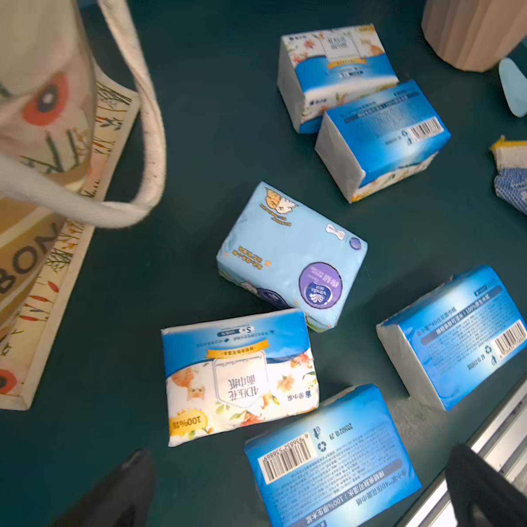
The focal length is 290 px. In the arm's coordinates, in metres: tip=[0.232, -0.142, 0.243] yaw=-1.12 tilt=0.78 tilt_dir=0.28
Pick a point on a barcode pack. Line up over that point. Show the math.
Barcode pack: pixel (332, 460)
Going straight down, the gripper lands at: (267, 401)
Offset right in the image ≈ 0.055 m
Offset up in the image ≈ -0.044 m
Image right, in the arm's axes = (cos(yaw), sin(yaw)) = (cos(-1.12), sin(-1.12)) = (0.436, -0.900)
Image up, in the arm's axes = (-sin(yaw), cos(yaw)) = (0.900, 0.436)
Move = offset right × image right + offset up × image up = 0.055 × (0.436, -0.900) + (-0.044) × (0.900, 0.436) = (-0.016, -0.069) m
Target = tip + move = (0.232, -0.142) + (-0.016, -0.069) = (0.216, -0.211) m
Distance to move = √((-0.016)² + (-0.069)²) = 0.071 m
Lined up to begin with (within 0.02 m)? 0.071 ≥ 0.02, so no
